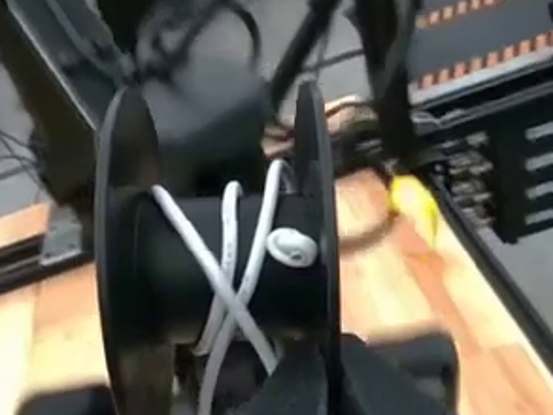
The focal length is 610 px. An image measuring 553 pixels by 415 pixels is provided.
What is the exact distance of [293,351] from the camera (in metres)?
0.095

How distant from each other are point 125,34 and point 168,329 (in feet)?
3.228

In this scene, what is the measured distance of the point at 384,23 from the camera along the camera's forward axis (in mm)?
627

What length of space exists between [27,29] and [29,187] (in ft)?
7.219

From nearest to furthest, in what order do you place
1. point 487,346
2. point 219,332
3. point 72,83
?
point 219,332 → point 72,83 → point 487,346

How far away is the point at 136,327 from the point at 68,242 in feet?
2.160

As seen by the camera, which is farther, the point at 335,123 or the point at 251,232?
the point at 335,123

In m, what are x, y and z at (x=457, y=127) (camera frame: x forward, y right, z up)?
(0.721, 0.209, 0.092)

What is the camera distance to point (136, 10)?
101.4 centimetres

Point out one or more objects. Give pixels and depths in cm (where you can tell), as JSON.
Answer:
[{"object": "thin white cord", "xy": [233, 297]}, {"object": "black spool", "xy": [155, 231], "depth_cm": 12.5}]

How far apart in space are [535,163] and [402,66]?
8.71 inches

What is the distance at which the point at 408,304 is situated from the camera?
1.790 feet

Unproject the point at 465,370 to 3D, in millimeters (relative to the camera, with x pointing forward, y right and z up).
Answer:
(475, 149, -129)

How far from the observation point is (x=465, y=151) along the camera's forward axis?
29.24 inches

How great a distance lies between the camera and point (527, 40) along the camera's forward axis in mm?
2201

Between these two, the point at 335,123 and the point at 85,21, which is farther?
the point at 335,123

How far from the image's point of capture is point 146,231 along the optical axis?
12.5 centimetres

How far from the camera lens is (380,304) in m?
0.555
